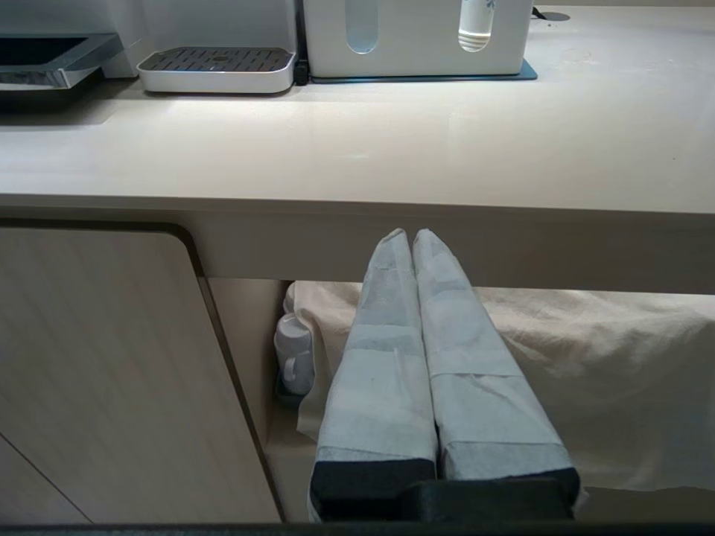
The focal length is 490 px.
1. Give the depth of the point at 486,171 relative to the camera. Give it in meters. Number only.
0.456
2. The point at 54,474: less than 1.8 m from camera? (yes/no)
yes
